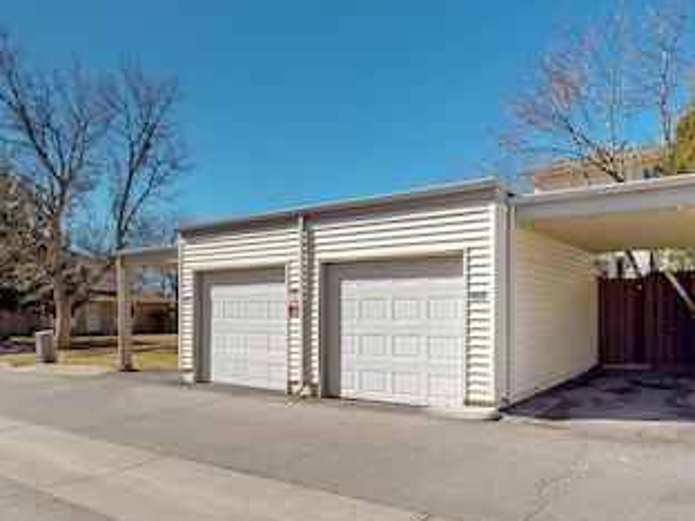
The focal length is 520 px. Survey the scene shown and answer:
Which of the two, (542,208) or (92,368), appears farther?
(92,368)

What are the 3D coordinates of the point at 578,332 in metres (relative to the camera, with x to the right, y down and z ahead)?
(4.92, 1.56, 10.53)

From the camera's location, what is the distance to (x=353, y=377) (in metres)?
8.76

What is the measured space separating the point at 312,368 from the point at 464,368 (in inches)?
113

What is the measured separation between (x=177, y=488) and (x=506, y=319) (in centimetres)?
489

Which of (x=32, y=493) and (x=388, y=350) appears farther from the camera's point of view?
(x=388, y=350)

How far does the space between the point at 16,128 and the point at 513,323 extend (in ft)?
75.1

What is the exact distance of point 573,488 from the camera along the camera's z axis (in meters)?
4.14

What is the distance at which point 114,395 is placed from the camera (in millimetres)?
10104

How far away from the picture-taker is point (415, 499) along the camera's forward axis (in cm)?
413

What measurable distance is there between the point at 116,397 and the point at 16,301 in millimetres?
21103

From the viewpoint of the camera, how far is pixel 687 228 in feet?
27.8

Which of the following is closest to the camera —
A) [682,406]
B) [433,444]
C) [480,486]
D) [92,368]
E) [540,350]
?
[480,486]

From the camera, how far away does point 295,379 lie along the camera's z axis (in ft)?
30.6

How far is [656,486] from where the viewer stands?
13.4 feet

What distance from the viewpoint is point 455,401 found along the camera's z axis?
7455mm

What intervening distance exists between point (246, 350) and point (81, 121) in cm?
1762

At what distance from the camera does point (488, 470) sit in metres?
4.74

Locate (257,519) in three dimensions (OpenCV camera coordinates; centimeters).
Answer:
(-67, 201, 391)

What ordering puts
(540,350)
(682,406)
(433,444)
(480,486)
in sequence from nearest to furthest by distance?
(480,486), (433,444), (682,406), (540,350)

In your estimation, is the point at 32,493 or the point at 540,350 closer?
the point at 32,493

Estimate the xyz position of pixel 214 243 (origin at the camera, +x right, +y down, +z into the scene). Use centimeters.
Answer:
(-261, -27, 1100)

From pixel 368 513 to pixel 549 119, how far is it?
564 inches
